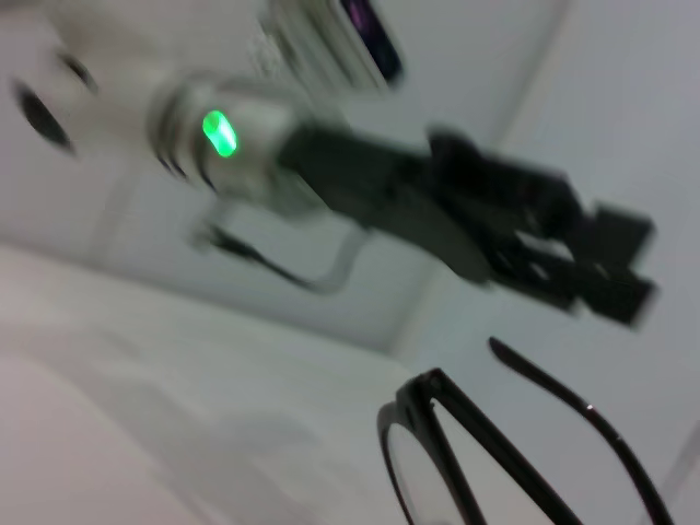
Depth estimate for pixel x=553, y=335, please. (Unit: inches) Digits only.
27
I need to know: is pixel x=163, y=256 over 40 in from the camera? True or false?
false
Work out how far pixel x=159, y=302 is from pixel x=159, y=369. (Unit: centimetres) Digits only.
16
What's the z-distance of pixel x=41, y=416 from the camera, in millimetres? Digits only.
403
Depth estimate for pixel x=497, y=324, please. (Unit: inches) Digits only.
29
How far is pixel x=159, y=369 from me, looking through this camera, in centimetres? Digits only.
53
